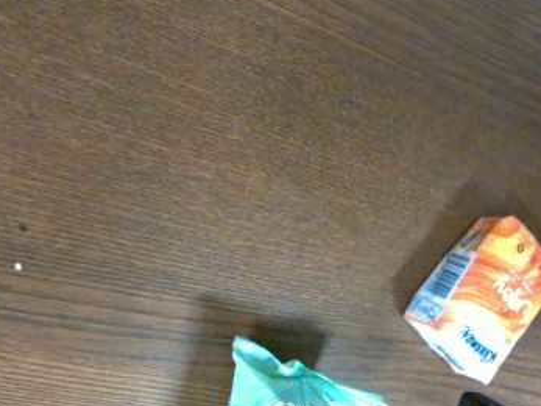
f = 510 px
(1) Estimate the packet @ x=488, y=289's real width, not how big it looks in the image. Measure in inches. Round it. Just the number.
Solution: 2
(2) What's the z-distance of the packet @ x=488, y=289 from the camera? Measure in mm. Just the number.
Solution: 257
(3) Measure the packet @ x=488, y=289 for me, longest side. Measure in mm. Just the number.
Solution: 80
